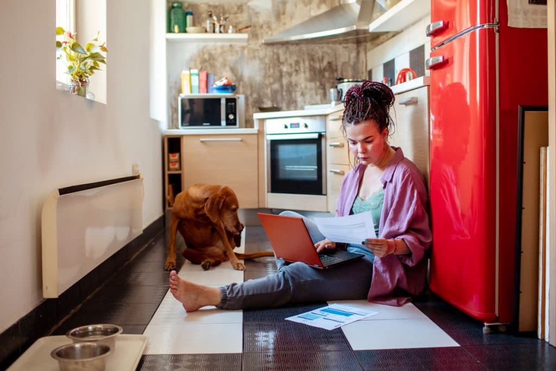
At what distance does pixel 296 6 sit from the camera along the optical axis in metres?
5.51

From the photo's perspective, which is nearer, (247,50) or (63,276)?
(63,276)

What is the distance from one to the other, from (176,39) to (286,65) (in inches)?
43.3

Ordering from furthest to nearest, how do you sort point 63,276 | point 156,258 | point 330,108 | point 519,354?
1. point 330,108
2. point 156,258
3. point 63,276
4. point 519,354

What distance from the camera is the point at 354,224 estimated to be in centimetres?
205

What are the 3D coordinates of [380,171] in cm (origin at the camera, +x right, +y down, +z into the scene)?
(43, -6, 235)

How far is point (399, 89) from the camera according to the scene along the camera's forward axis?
8.21 feet

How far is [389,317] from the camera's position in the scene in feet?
6.79

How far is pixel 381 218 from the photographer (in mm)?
2236

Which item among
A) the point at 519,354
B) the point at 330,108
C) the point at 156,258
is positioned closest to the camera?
the point at 519,354

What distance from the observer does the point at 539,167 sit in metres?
1.81

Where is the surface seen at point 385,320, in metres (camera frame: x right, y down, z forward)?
(0.39, 0.49, 2.03)

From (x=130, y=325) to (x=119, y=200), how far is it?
3.40ft

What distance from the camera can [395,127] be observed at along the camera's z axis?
8.54 feet

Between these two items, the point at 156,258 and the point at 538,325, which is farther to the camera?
the point at 156,258

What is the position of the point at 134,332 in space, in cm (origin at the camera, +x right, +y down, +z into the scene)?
(-50, 51, 196)

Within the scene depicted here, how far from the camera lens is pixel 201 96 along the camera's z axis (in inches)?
201

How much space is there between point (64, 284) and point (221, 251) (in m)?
1.33

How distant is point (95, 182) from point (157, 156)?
7.13 feet

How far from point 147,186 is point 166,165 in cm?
77

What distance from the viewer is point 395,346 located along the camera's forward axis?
69.9 inches

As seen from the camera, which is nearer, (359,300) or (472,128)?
(472,128)

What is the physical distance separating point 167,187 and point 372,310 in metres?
3.17
